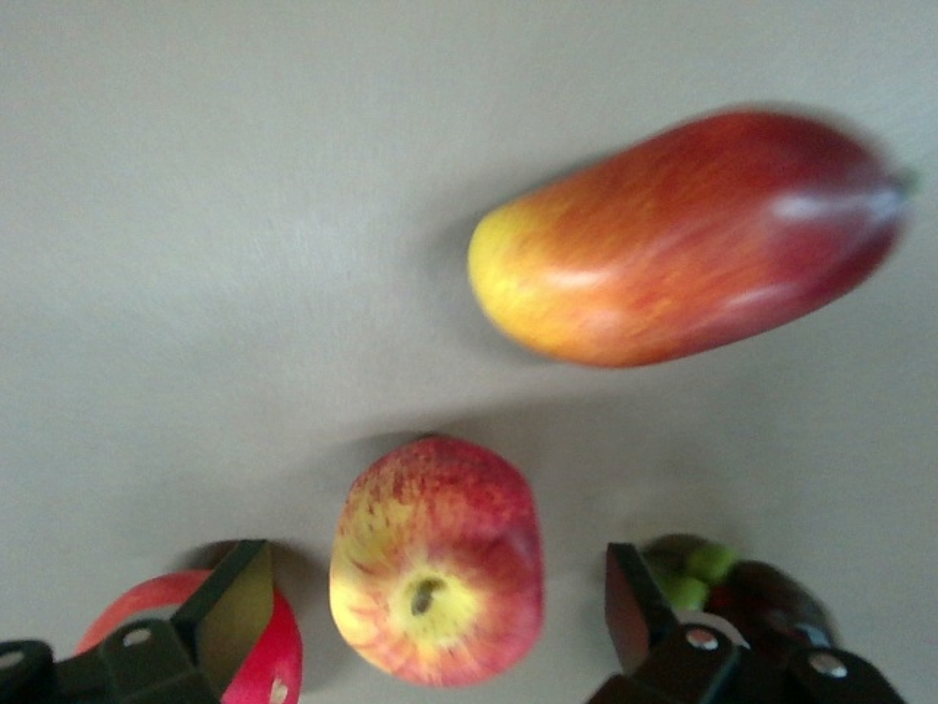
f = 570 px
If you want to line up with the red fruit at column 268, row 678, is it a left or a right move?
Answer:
left
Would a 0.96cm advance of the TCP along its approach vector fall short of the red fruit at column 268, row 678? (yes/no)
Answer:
yes
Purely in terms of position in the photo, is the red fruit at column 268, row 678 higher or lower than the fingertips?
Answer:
lower
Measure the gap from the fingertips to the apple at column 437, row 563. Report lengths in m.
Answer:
0.006
